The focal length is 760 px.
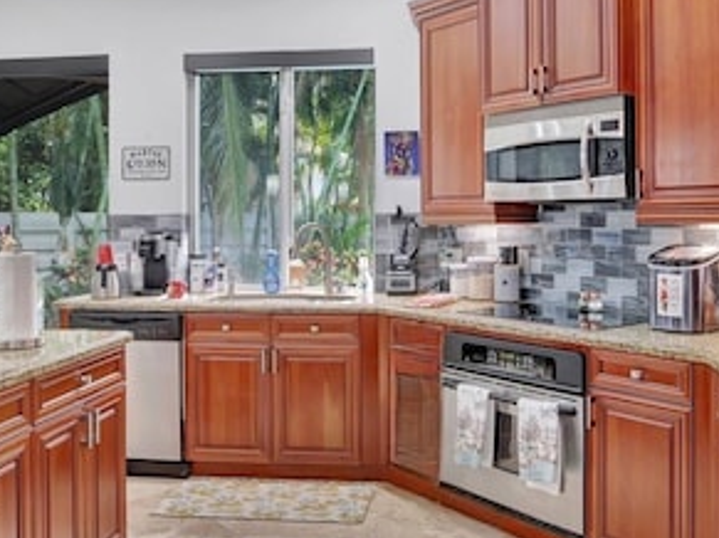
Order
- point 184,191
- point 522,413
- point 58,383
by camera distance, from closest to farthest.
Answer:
point 58,383, point 522,413, point 184,191

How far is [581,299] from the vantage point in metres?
3.09

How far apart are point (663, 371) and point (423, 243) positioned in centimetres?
194

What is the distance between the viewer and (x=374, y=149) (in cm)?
448

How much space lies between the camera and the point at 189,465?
4.05 m

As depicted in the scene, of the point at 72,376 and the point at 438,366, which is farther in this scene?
the point at 438,366

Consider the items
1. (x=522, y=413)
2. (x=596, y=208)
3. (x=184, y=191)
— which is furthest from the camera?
(x=184, y=191)

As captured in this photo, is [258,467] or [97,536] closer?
[97,536]

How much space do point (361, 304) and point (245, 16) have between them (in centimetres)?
194

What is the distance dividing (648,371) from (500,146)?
128 centimetres

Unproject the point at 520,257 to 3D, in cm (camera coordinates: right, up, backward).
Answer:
(84, 6, -386)

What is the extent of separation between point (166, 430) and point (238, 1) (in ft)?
8.19

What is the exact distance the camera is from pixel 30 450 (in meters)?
2.29

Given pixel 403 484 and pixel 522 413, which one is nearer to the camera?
pixel 522 413

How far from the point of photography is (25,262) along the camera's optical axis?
2.48 metres

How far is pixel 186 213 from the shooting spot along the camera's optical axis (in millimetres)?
4667

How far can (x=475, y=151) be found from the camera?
3.65m

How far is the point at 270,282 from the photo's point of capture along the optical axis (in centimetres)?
442

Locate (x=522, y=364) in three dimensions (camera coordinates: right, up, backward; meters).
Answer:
(0.66, -0.38, -3.01)

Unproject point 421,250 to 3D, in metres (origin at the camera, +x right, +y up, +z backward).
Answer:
(0.36, 0.11, -4.26)

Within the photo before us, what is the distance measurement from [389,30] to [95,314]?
2245mm

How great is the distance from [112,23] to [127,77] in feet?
1.13

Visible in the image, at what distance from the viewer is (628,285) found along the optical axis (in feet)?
11.0
